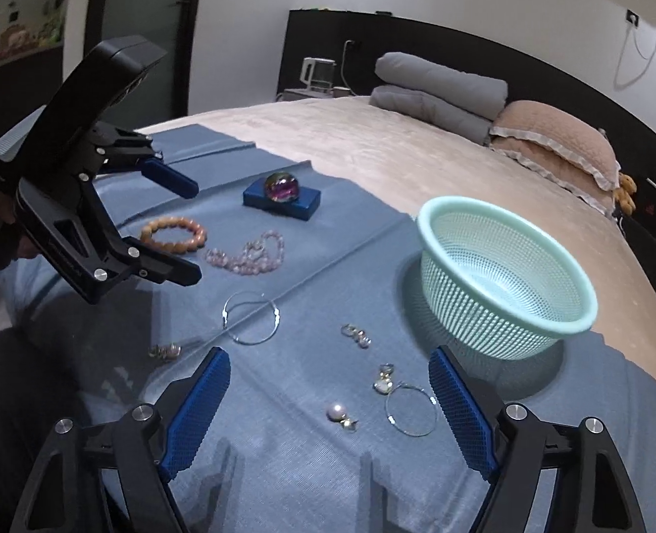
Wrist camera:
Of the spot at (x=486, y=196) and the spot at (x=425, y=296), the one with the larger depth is the spot at (x=486, y=196).
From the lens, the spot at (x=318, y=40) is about 167.1 cm away.
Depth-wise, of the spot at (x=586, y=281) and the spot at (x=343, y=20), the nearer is the spot at (x=586, y=281).
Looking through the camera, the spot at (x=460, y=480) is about 15.2 cm away.
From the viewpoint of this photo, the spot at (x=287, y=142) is 57.8 cm away.
